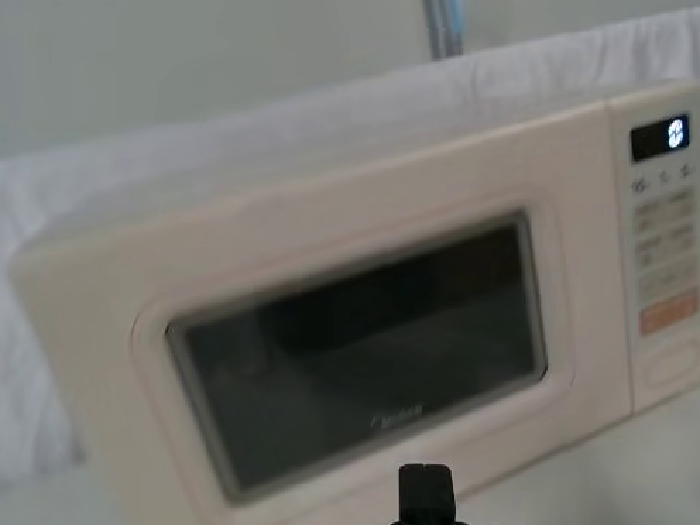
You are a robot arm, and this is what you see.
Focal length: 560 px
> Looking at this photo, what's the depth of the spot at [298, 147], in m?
About 0.641 m from the camera.
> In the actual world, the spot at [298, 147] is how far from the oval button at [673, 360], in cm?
43.5 cm
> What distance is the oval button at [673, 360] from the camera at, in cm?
Depth: 40.9 cm.
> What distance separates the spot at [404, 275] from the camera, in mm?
Roughly 329 mm.
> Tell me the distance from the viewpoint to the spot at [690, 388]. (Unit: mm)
The camera is 428 mm from the spot at [690, 388].
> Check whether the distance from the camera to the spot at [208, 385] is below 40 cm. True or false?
True.
